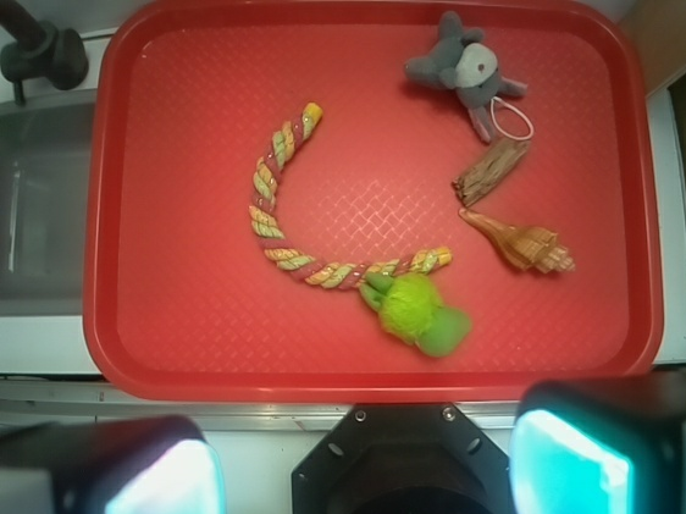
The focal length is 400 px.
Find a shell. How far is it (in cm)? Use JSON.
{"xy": [523, 244], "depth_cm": 26.8}
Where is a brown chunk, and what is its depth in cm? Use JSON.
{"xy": [491, 172], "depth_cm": 27.9}
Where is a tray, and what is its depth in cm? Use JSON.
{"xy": [172, 353], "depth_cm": 28.8}
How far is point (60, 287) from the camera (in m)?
0.29
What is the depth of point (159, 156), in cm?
29.5
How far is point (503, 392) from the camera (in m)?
0.28
